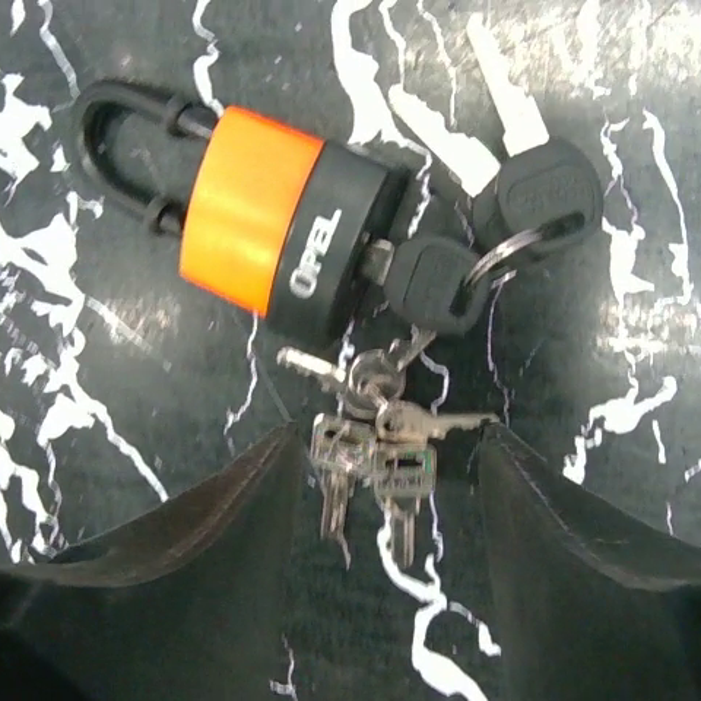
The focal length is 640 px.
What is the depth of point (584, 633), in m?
0.066
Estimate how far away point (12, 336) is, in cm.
18.8
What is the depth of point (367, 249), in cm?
14.2
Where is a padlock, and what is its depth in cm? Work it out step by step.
Position in the image: (294, 200)
Opposite edges: (185, 277), (255, 115)
Span in pixels = √((255 − 185)² + (277 − 115)²) = 176 px
True span ≈ 4.1 cm
Distance = focal length × true span / span in pixels = 640 × 4.1 / 176 = 14.9 cm
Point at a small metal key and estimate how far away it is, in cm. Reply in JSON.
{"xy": [406, 424], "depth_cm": 17.3}
